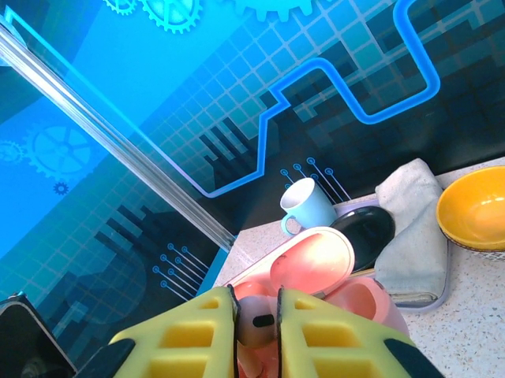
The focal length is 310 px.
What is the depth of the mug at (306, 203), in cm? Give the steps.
Real size ≈ 8.9 cm
Endpoints: (284, 210), (327, 198)
Size in the image = sqrt((327 - 284)^2 + (210 - 198)^2) = 45 px
Distance from the camera = focal length * real size / size in the image = 310 * 8.9 / 45 = 61.3 cm
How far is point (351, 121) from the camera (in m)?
0.540
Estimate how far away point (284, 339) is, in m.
0.063
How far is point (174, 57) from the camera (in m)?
0.582
